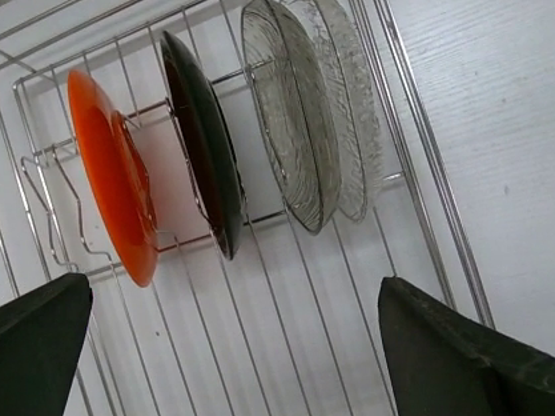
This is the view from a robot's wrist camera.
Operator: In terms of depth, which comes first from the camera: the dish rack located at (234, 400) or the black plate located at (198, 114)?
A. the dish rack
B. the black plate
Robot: B. the black plate
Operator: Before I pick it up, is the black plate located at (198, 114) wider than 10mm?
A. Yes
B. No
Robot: A. Yes
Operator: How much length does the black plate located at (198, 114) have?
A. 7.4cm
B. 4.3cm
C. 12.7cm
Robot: C. 12.7cm
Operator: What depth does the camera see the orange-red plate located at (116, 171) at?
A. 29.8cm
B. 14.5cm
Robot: A. 29.8cm
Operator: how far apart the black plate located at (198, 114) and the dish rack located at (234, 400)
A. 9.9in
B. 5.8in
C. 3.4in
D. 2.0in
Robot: A. 9.9in
